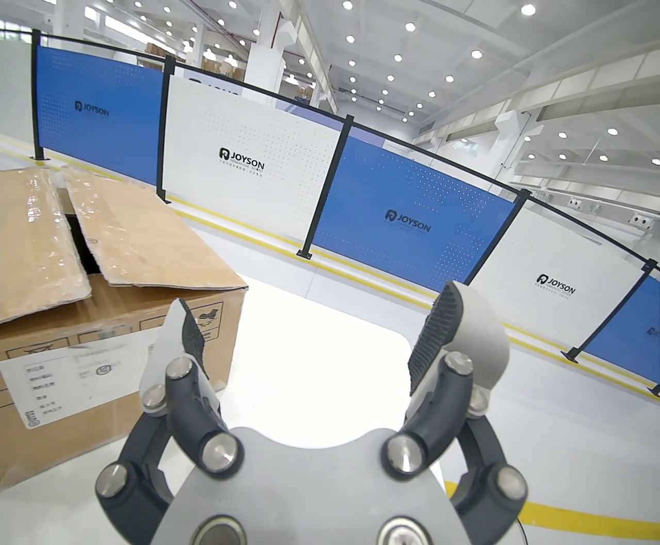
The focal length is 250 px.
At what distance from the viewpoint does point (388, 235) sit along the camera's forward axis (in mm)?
2198

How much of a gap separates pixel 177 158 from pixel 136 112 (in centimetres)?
49.5

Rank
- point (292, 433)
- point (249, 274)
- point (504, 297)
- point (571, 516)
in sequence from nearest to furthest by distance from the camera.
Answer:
point (292, 433) → point (571, 516) → point (249, 274) → point (504, 297)

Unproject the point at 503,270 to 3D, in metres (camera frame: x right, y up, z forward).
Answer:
(1.555, 0.028, 2.120)

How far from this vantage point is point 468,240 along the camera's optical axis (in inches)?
81.75

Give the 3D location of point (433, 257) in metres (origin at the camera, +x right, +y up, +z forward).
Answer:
(0.966, 0.140, 2.202)

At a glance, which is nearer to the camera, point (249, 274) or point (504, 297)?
point (249, 274)

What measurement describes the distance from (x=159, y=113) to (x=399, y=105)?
9.020 metres

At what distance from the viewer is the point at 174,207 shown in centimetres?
229.6

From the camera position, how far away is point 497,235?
6.598 ft

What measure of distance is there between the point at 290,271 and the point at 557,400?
208.4 cm

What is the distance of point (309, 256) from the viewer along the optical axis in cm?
230.3

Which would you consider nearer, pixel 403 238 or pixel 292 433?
pixel 292 433

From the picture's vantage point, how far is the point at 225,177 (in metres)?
2.201

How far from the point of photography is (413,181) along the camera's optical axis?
77.30 inches

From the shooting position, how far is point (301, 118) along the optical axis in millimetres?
1895

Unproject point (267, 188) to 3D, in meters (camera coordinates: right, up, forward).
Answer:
(-0.497, 0.748, 2.189)

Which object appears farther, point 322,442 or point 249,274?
point 249,274

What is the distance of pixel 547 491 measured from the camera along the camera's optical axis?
1010mm

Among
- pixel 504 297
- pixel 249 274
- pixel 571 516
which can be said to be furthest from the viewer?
pixel 504 297

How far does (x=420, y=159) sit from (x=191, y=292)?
2150 mm

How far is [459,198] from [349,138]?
99.3cm

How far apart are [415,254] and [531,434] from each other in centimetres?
142.5
